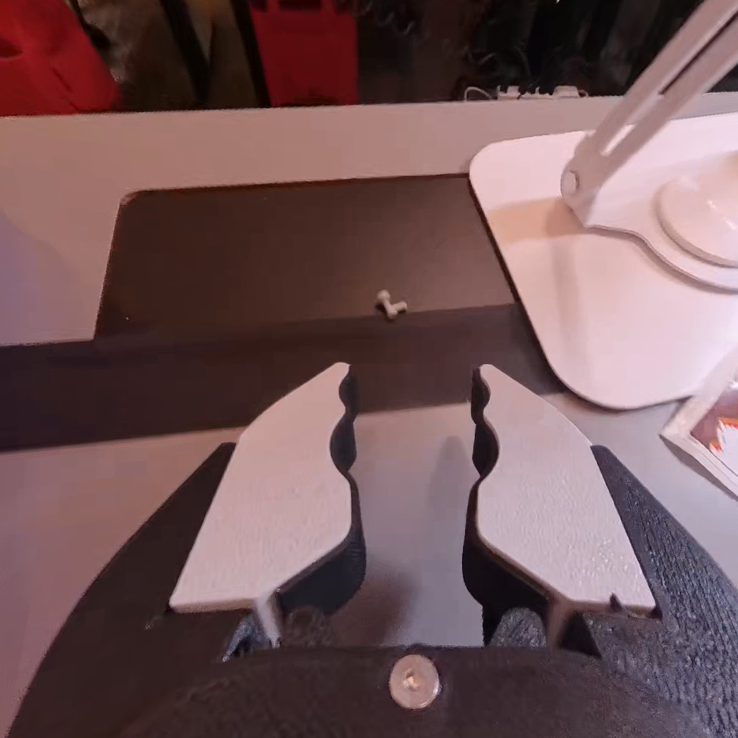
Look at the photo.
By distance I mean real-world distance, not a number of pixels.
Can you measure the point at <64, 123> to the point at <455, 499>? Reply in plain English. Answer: Close to 11.5in.
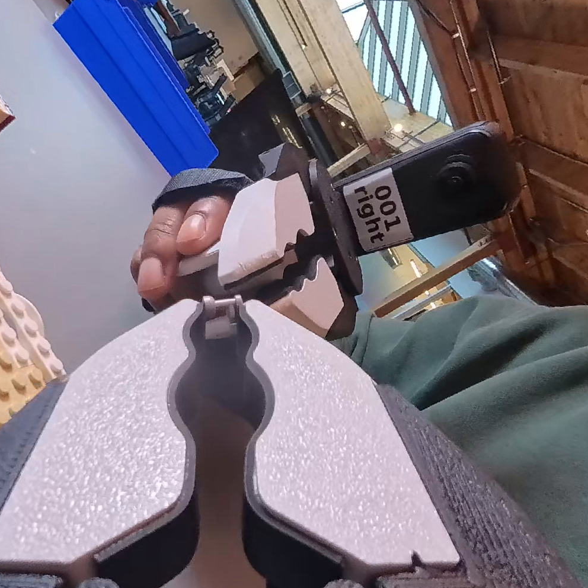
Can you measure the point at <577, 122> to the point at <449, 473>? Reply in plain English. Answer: Close to 225.7in.
